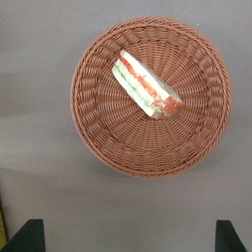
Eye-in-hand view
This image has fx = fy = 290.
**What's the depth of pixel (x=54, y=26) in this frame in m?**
It's 0.572 m away.

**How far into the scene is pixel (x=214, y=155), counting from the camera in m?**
Pixel (x=214, y=155) sits about 0.593 m away.

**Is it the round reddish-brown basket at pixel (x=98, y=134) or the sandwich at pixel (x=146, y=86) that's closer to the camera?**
The sandwich.

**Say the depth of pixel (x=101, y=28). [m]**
Pixel (x=101, y=28) sits about 0.563 m away.

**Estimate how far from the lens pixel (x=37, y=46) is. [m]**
Around 0.583 m.

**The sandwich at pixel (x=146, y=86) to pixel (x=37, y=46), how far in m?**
They're about 0.250 m apart.

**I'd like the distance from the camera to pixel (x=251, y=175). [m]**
About 0.595 m from the camera.

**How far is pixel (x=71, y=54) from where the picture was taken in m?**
Roughly 0.579 m.

